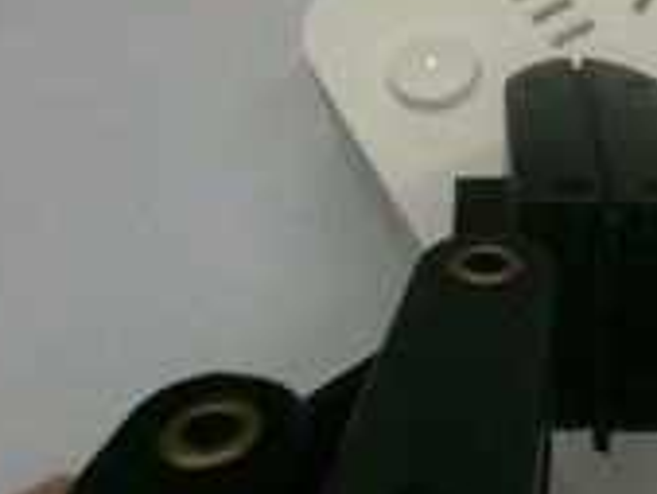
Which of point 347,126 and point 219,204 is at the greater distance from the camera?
point 219,204
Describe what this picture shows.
A black gripper with brass-coloured rings at its joints reaches over a white device with a round white button and small slots, on a plain light grey surface.
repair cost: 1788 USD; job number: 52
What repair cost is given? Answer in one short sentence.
The repair cost is 1788 USD.
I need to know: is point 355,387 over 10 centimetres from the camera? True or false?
False
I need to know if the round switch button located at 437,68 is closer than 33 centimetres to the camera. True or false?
True
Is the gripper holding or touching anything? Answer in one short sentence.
The gripper doesn't appear to be holding anything, though it partly covers the white device, so I can't tell whether it's touching it.
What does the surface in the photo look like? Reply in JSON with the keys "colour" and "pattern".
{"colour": "light grey", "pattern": "plain"}
